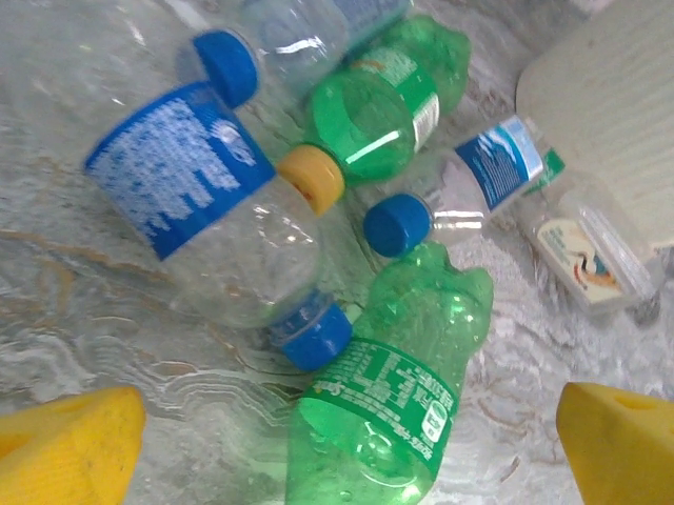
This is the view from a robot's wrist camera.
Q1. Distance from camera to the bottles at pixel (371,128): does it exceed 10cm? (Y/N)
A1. Y.

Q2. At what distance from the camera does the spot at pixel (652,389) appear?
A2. Approx. 40.4cm.

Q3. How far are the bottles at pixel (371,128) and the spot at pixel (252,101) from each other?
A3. Approx. 7.2cm.

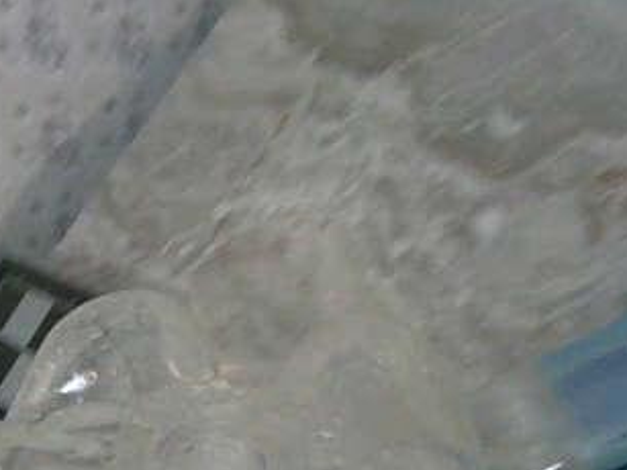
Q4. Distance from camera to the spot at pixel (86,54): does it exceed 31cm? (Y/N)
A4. Y.

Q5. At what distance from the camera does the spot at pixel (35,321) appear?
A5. Approx. 55.7cm.

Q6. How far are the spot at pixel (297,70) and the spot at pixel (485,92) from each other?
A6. Approx. 17.1cm.

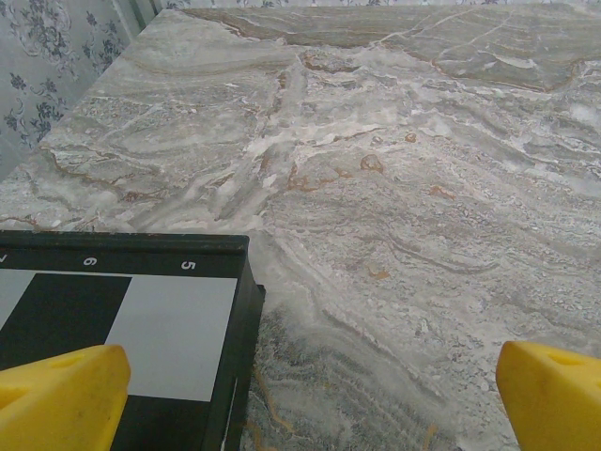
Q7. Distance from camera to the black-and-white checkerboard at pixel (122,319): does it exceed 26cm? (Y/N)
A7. N.

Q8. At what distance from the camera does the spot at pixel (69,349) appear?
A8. Approx. 11.9cm.

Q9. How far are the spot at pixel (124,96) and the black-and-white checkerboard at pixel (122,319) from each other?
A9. Approx. 22.8cm.

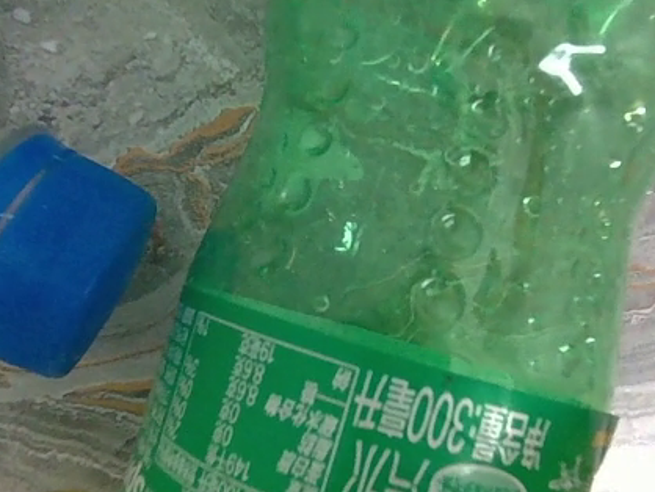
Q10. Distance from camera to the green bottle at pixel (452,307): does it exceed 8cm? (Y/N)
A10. N.

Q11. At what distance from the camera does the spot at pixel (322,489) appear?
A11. Approx. 5.6cm.

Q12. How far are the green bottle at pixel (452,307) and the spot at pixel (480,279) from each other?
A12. Approx. 0.5cm.

